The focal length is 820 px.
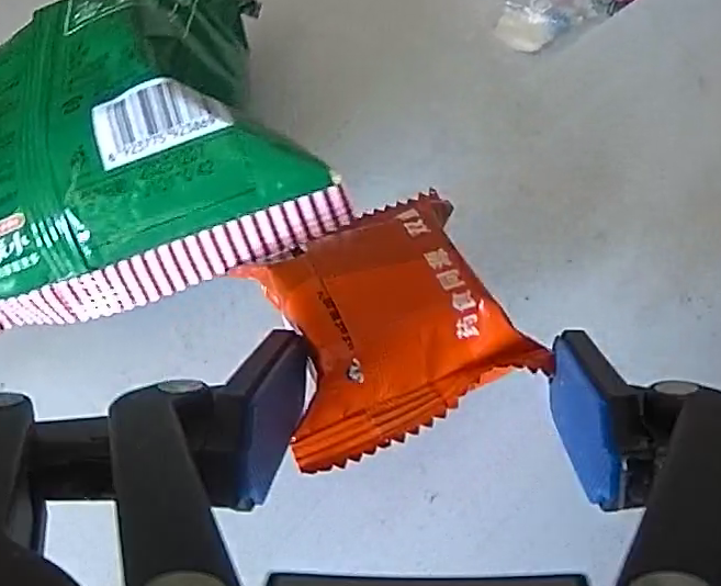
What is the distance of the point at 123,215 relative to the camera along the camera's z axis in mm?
182

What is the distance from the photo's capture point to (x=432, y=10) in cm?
29.9

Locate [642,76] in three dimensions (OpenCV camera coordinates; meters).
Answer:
(0.096, -0.072, 0.260)

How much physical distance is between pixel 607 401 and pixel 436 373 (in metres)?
0.04

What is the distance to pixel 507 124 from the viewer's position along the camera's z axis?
252 mm

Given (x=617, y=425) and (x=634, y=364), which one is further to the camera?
(x=634, y=364)

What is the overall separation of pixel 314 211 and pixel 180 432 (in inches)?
3.75

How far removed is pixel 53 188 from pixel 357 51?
0.466ft

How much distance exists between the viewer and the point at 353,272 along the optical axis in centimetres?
15.7

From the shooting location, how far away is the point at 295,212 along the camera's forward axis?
18.4cm

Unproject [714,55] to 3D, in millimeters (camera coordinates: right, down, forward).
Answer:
(126, -82, 263)

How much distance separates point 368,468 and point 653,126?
14.2 centimetres

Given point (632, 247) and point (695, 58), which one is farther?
point (695, 58)

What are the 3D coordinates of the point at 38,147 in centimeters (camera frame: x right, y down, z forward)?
(-7.8, -3.3, 18.5)

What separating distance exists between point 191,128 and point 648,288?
0.12m

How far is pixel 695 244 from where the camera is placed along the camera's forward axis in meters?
0.21

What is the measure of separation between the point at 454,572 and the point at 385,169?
12.6cm

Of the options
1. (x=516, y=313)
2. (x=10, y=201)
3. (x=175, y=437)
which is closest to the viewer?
(x=175, y=437)

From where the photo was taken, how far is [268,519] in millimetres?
179

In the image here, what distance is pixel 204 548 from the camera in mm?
74

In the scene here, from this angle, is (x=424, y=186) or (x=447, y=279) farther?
(x=424, y=186)

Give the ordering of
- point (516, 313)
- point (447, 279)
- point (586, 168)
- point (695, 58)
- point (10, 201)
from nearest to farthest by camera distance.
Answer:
1. point (447, 279)
2. point (10, 201)
3. point (516, 313)
4. point (586, 168)
5. point (695, 58)

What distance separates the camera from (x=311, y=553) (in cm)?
17.3
